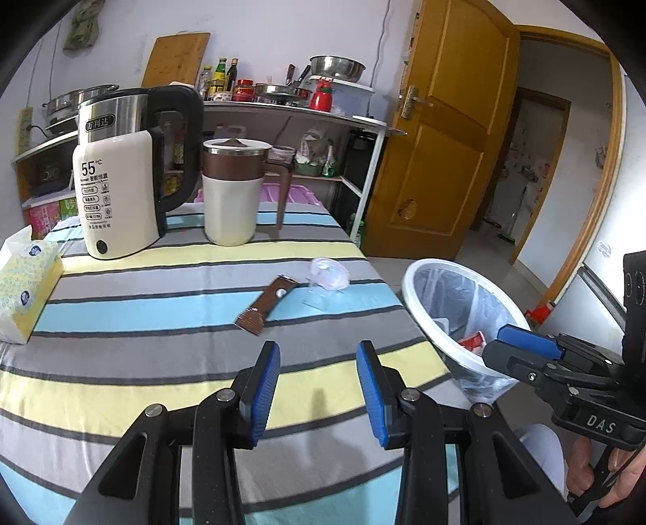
Point to the lidded brown-and-cream mug, then give the depth in centimetres. It may not be in the frame, in which case answer 'NOT_FOUND'.
<232, 189>, 27 cm
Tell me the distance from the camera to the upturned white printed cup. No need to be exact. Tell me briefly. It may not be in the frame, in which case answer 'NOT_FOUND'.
NOT_FOUND
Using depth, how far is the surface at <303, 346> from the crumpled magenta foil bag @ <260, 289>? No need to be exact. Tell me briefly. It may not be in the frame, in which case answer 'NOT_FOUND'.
NOT_FOUND
Compute the depth of the cream kettle in camera coordinates. No need to be exact. Answer in a sentence. It may not be in the frame, in which case answer 'NOT_FOUND'.
The camera is separated from the cream kettle by 21 cm.
At which pixel can you see the striped tablecloth, and how far away, in centimetres? It may not be in the frame, in which case answer 'NOT_FOUND'.
<162, 323>, 20 cm
Report the point-to-point distance between the surface at <185, 442> and the surface at <291, 343>. No need to be exact. Answer in a sentence.
Between the surface at <185, 442> and the surface at <291, 343>, the distance is 16 cm.
Which one is closer up, the brown snack wrapper or the surface at <510, 393>? Answer in a sentence. It may not be in the frame, in which case answer 'NOT_FOUND'.
When the brown snack wrapper and the surface at <510, 393> are compared by distance to the camera, the closer is the brown snack wrapper.
Please verify whether the lens is less than 300 cm from the surface at <521, 303>. Write 1 for yes and 0 for no.
1
